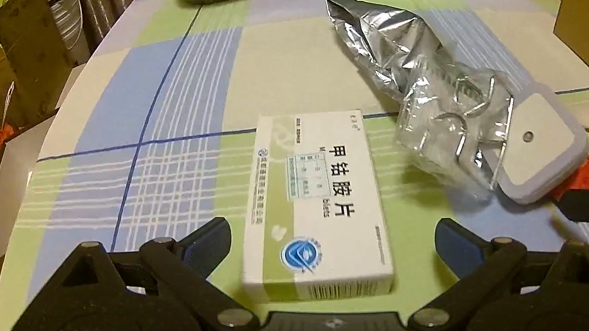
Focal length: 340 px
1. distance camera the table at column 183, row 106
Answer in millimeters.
Looks like 262 mm.
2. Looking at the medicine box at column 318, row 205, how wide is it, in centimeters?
Something like 6.8 cm.
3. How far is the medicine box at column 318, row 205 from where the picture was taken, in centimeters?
Maybe 16.7 cm.
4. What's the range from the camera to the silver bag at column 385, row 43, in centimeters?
The depth is 25.7 cm.
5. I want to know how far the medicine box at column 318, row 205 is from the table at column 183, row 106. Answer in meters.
Around 0.164 m.
